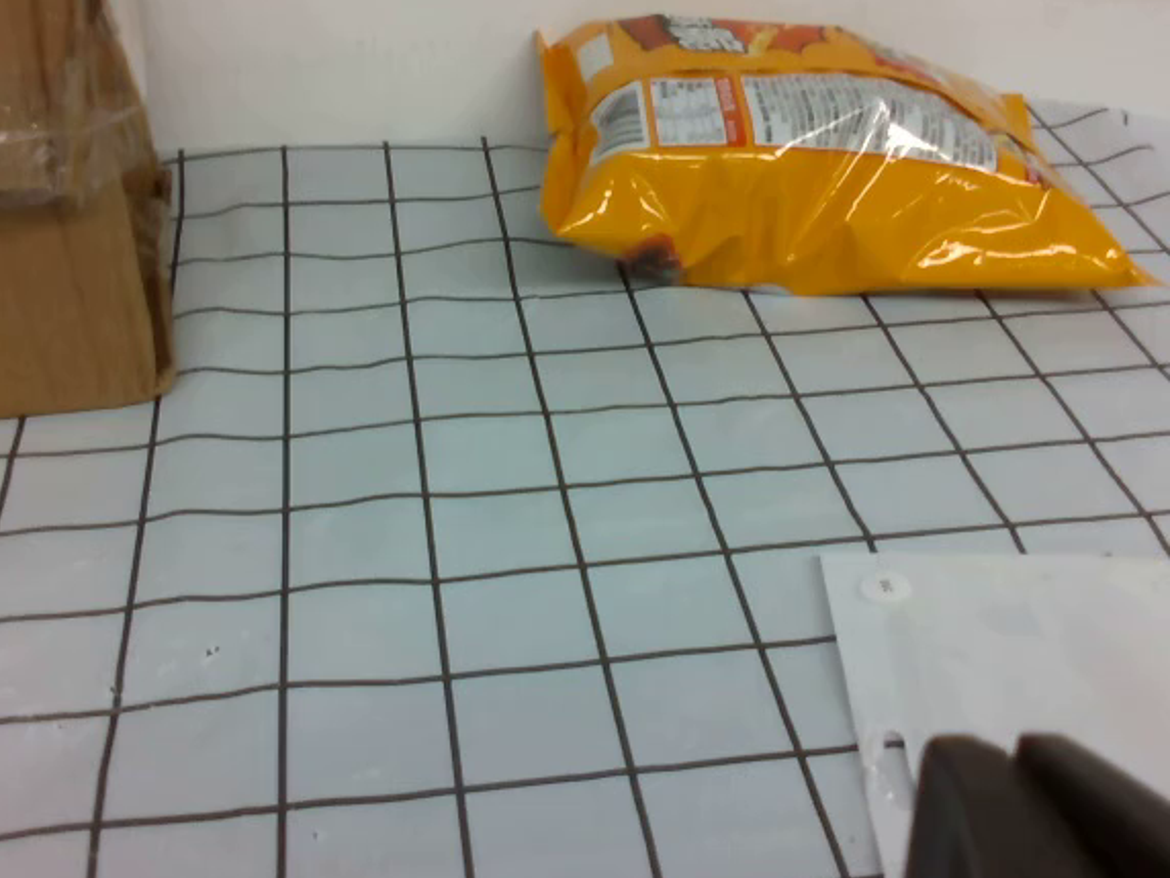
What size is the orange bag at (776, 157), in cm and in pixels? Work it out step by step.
Actual size ≈ 22.3 cm
Endpoints: (555, 144), (1059, 175)
Size in the image = √((1059 − 555)² + (175 − 144)²) = 505 px
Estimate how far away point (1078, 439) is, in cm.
47.9
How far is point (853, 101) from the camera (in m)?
0.519
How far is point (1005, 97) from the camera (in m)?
0.657
